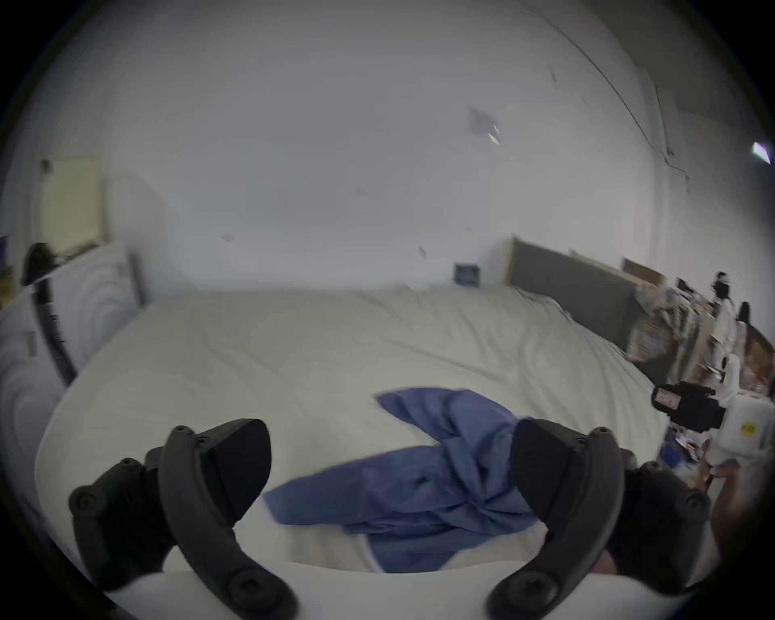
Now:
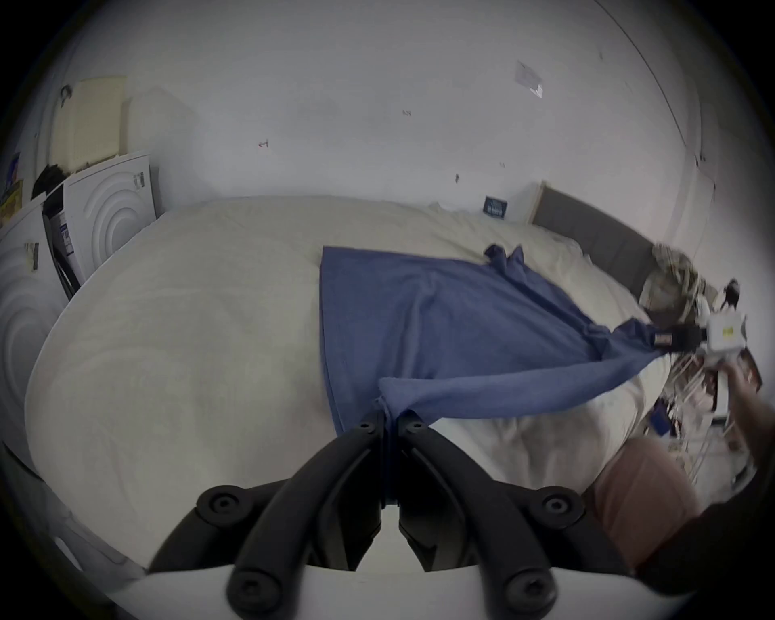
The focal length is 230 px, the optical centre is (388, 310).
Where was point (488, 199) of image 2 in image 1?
[457, 266]
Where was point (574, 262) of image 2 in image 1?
[552, 327]
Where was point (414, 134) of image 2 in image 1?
[373, 214]
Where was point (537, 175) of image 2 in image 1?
[506, 230]
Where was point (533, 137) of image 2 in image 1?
[497, 192]
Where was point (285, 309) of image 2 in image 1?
hidden
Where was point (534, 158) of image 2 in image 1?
[501, 214]
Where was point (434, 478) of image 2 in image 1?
on the gripper
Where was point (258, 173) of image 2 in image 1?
[227, 266]
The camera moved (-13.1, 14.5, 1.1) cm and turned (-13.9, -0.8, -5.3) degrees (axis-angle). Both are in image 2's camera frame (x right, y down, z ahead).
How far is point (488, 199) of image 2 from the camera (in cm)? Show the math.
Match in image 1: (457, 266)
Lens distortion: too large to triangulate
Estimated depth ≈ 118.5 cm
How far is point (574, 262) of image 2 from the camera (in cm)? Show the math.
Match in image 1: (552, 327)
Lens distortion: too large to triangulate
Estimated depth ≈ 76.8 cm
